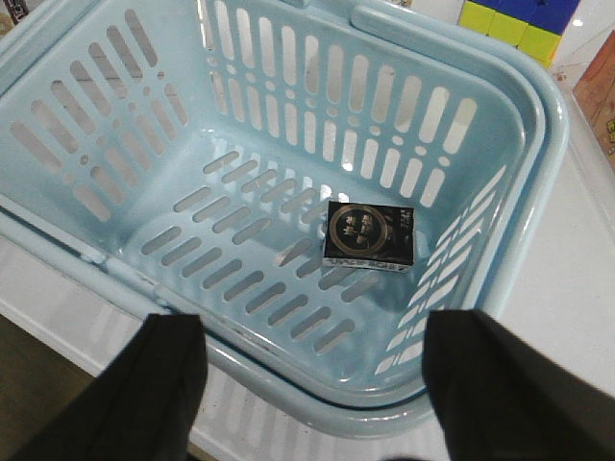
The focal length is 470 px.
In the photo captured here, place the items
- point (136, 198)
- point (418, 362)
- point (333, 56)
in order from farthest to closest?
point (136, 198)
point (333, 56)
point (418, 362)

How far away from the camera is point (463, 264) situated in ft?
0.792

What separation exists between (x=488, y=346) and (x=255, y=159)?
1.245ft

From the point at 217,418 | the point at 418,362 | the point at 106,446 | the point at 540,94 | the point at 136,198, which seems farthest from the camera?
the point at 136,198

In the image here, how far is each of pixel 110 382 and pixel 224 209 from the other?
1.157 feet

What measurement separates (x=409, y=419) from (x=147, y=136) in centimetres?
32.3

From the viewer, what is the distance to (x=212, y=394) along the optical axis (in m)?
0.375

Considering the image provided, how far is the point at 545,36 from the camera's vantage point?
408mm

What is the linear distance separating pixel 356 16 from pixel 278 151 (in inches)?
7.09

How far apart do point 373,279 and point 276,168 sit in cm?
14.1

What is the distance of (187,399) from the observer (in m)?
0.098

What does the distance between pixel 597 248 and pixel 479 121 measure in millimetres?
202

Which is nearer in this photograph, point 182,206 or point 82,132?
point 82,132

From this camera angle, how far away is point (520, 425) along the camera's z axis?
0.256 ft

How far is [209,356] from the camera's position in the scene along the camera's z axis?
0.206m

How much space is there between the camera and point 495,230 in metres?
0.226

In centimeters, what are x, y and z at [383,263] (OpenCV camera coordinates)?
(6.5, 3.6, 38.8)

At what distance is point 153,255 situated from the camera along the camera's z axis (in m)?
0.419

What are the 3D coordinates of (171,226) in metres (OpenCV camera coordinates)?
(-0.121, 0.006, 0.430)

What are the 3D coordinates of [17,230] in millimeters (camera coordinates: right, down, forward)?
(-141, 6, 235)

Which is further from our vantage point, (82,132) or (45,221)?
(82,132)

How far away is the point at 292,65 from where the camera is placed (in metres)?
0.356

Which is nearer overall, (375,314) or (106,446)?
(106,446)
